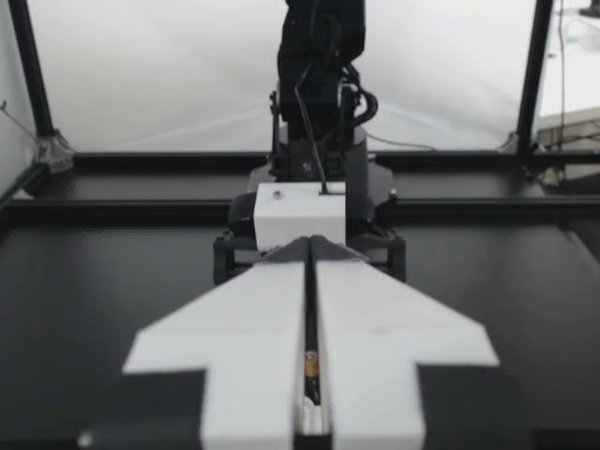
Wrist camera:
The distance from the camera to the spot at pixel (527, 288) comes out to 63 cm.
The spot at pixel (115, 198) lies at roughly 83 cm from the camera.
Relative to the camera, the spot at pixel (28, 67) sits at a depth of 89 cm.
Of the two, the spot at pixel (252, 112) and the spot at pixel (59, 321), the farther is the spot at pixel (252, 112).
The distance from the camera to the spot at pixel (6, 87) is 85 cm.
The straight-line distance between the spot at pixel (252, 112) and the spot at pixel (527, 288) is 51 cm.
The distance from the camera to the spot at pixel (5, 81) is 85 cm.
